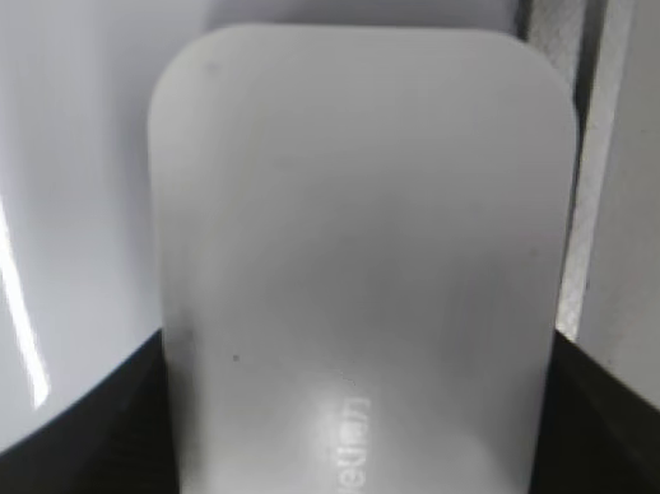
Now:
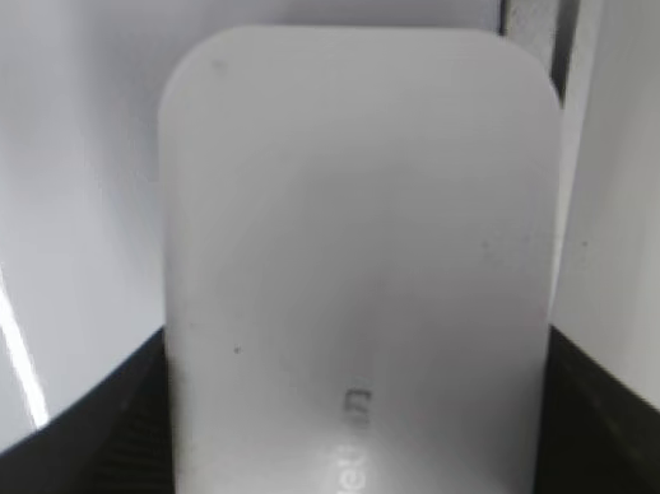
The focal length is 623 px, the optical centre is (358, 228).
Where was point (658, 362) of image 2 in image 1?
out of view
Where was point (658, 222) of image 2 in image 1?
out of view
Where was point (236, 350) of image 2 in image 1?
moved
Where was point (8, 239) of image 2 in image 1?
out of view
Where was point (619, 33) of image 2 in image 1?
out of view
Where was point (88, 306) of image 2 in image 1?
out of view
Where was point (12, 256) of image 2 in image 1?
out of view
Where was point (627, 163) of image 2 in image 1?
out of view
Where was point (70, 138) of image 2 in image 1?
out of view
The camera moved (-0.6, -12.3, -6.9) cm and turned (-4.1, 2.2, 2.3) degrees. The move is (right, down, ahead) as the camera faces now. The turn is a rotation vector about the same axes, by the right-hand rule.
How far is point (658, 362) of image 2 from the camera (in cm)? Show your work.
In image 1: out of view, so can't triangulate
Depth ≈ 16.8 cm
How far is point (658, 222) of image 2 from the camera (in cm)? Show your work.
In image 1: out of view, so can't triangulate
Depth ≈ 14.9 cm
